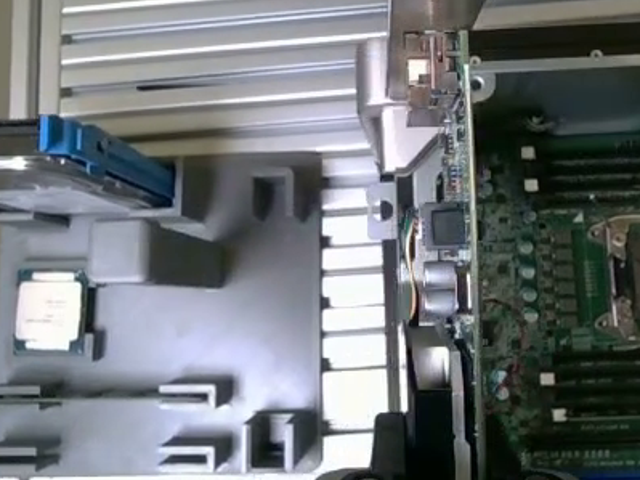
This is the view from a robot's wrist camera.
The camera is separated from the CPU chip at <48, 312> by 42.9 cm.
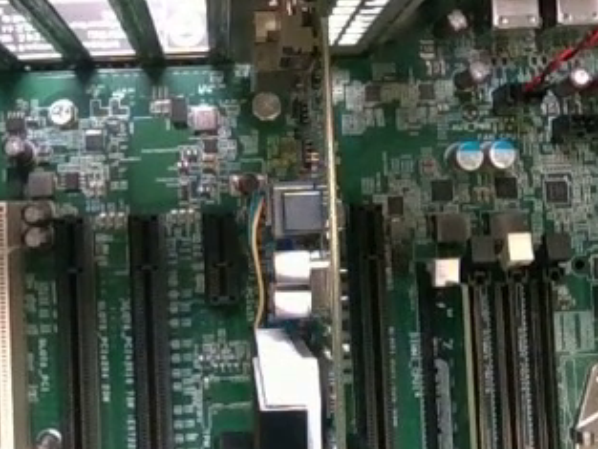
The camera is separated from the spot at pixel <86, 262> by 20.7 cm.
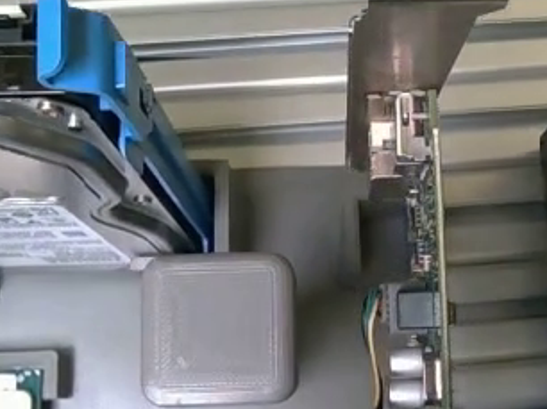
The camera is separated from the spot at pixel <281, 327> by 12.9 cm.
